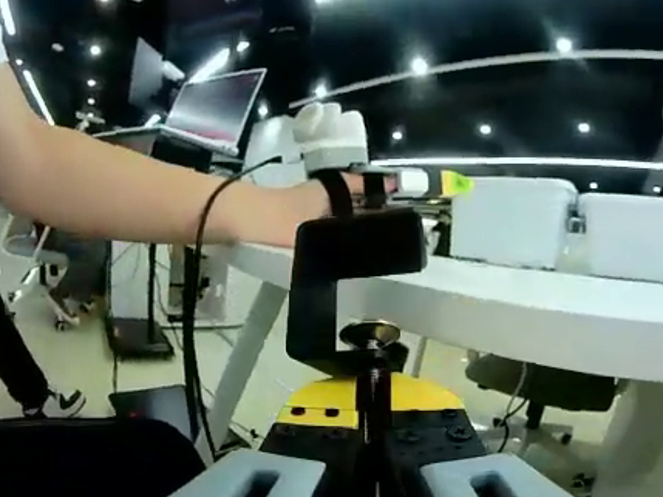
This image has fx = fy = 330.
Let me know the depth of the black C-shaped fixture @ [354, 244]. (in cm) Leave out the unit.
11.4

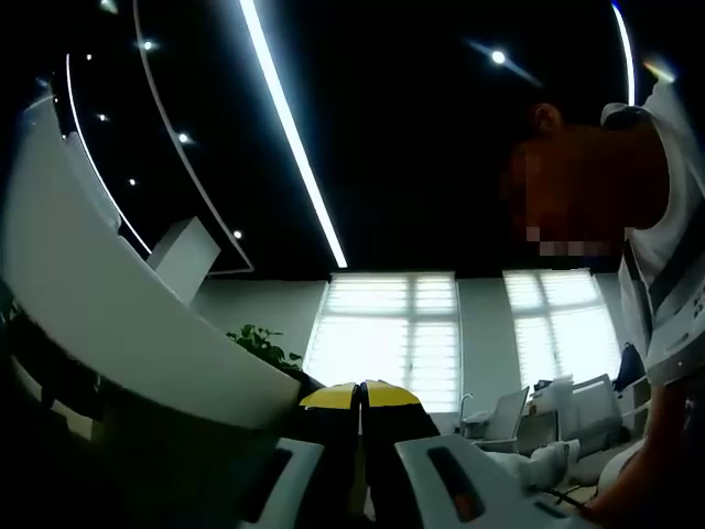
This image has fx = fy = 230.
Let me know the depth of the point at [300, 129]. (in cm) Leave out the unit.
174.7

